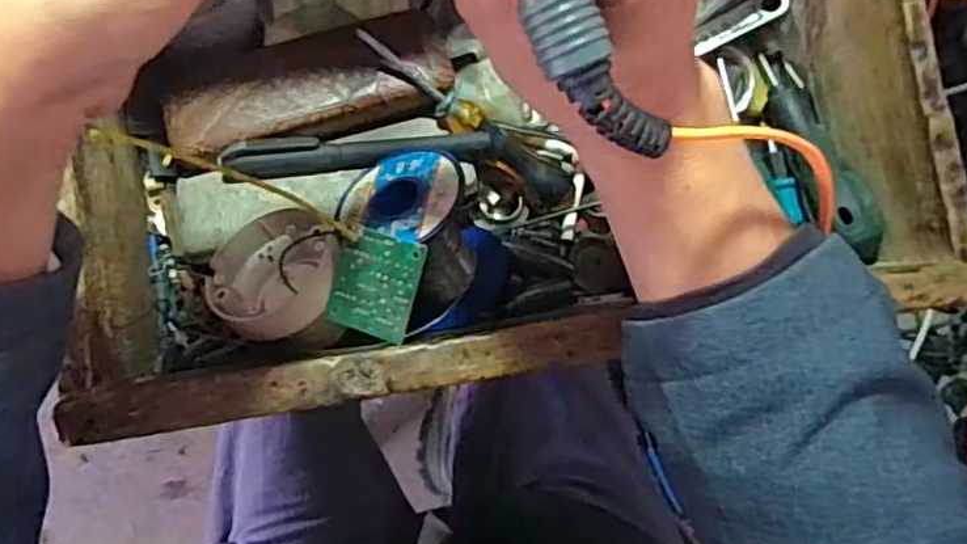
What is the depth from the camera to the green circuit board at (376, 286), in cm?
33.6
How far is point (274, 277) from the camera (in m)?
0.34
